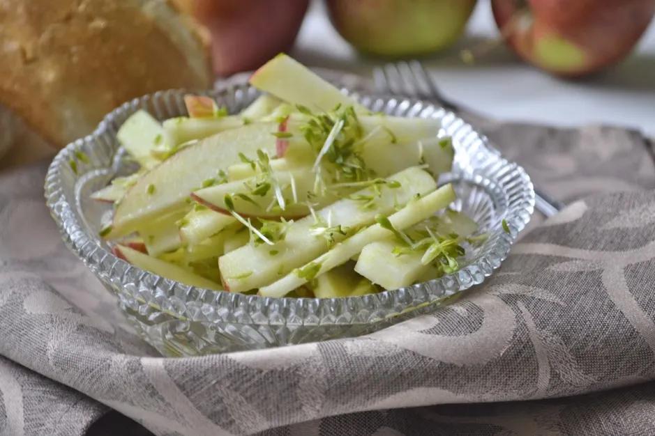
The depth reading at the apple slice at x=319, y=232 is 35.5 cm.
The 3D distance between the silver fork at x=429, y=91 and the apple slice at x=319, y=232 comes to 22.7 cm.
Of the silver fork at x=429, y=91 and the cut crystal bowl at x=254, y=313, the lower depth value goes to the cut crystal bowl.
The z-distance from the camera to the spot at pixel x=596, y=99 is 59.4 cm.
